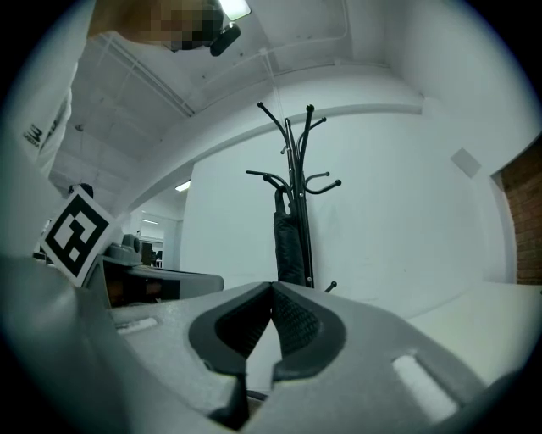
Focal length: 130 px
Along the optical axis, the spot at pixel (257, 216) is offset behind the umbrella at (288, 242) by 52.3 cm.
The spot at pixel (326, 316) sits 5.5 cm from the camera.
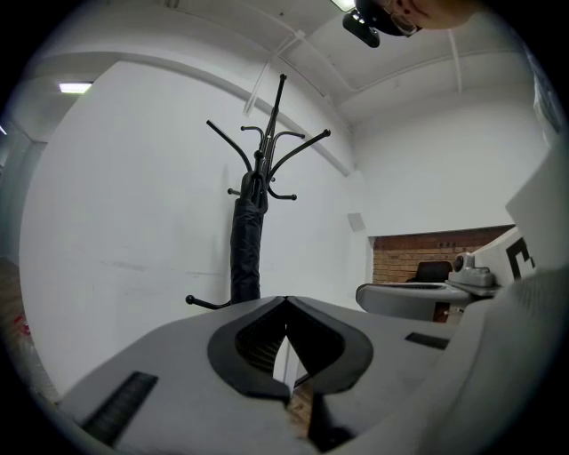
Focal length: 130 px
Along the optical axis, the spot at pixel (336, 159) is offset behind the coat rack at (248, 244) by 109.9 cm.
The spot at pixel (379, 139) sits 150.9 cm from the camera.
